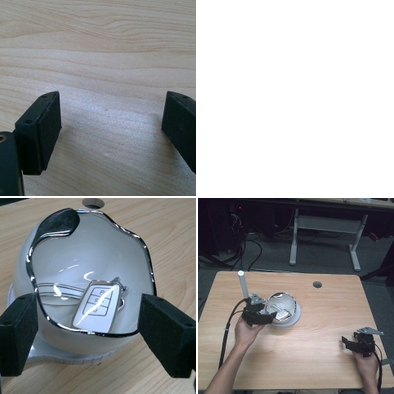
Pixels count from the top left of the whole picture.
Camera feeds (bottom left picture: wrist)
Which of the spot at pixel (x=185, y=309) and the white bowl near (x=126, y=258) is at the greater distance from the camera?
the spot at pixel (x=185, y=309)
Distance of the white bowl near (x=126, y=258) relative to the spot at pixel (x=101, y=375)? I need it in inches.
roughly 5.0 inches
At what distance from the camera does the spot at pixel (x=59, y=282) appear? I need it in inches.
roughly 7.6 inches
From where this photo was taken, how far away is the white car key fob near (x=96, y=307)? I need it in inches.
roughly 7.0 inches
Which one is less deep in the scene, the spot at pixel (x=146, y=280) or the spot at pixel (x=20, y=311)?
the spot at pixel (x=20, y=311)
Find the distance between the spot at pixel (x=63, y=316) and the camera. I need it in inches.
roughly 7.1 inches
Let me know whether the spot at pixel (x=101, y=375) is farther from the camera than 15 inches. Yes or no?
no
